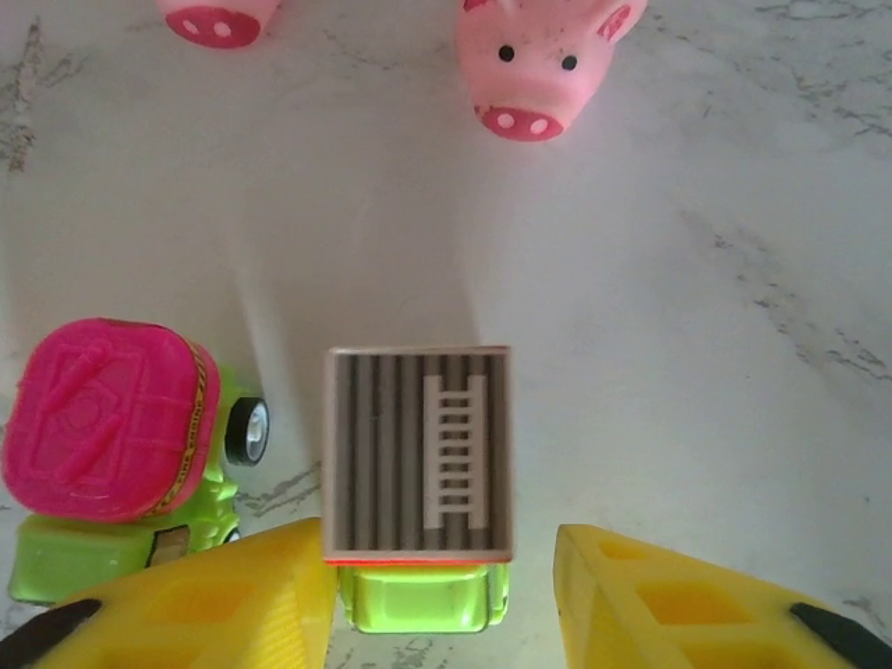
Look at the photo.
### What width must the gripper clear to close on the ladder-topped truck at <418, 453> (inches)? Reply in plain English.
To grasp the ladder-topped truck at <418, 453>, the gripper must open about 1.0 in.

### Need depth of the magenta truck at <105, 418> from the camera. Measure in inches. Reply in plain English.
The distance between the lens and the magenta truck at <105, 418> is 3.0 in.

